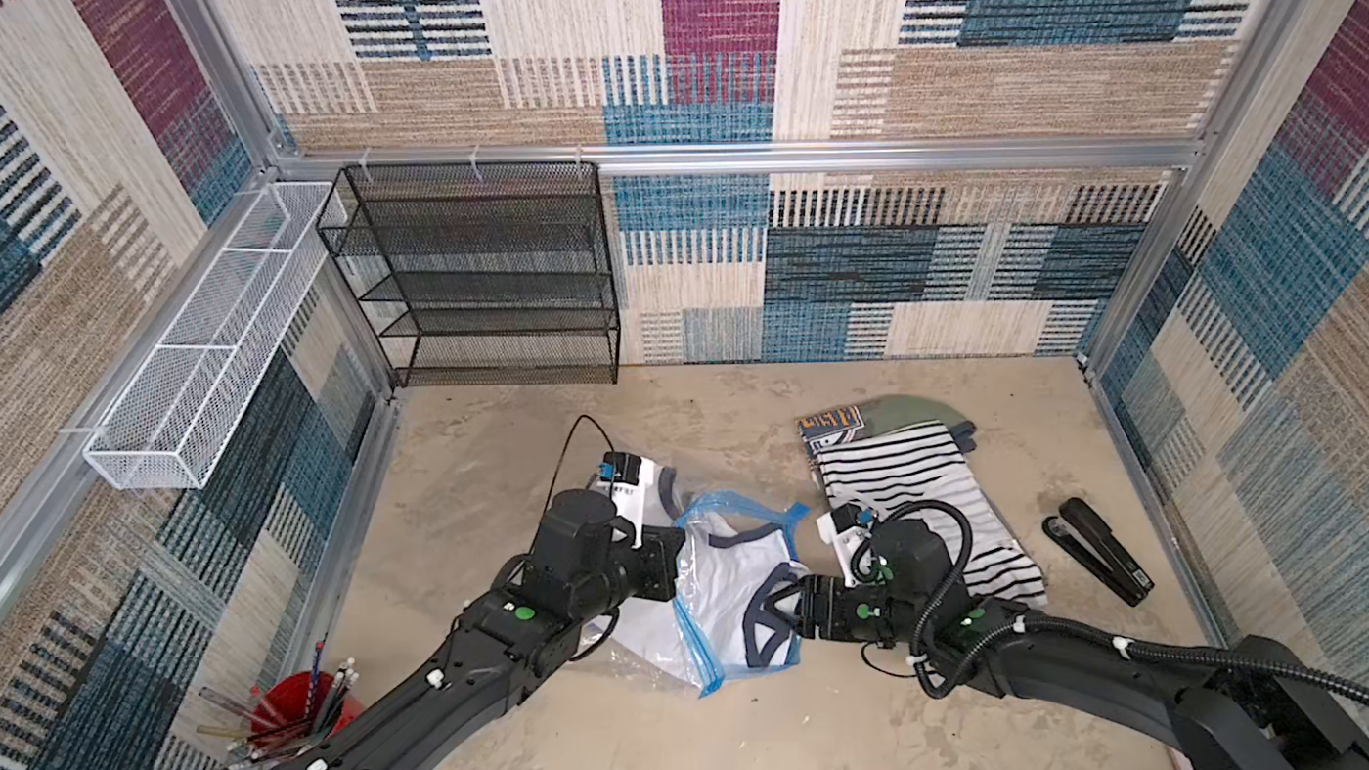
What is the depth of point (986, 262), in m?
1.130
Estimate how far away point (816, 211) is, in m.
1.056
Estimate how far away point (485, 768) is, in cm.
84.1
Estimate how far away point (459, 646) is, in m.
0.564
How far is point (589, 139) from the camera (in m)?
0.954
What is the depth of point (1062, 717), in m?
0.871
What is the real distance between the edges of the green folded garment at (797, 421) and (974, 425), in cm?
26.5
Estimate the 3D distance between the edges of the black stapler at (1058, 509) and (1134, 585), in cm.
12.7
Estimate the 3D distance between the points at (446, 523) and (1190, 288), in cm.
108.6
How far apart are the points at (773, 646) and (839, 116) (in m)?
0.661
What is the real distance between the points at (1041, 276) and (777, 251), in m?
0.413
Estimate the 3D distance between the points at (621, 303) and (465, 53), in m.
0.408
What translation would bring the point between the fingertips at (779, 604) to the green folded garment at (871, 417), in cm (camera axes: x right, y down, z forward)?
16.2, -22.6, 25.9
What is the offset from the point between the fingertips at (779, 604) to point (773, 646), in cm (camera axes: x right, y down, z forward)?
-0.6, 5.1, 0.8
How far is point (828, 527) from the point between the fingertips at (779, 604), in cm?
11.3
